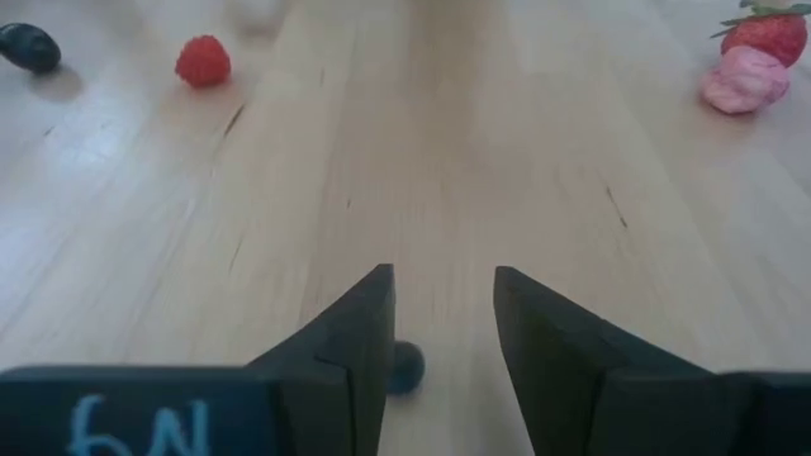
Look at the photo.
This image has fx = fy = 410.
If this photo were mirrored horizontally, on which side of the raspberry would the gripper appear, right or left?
Left
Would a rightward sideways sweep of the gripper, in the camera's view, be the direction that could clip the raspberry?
No
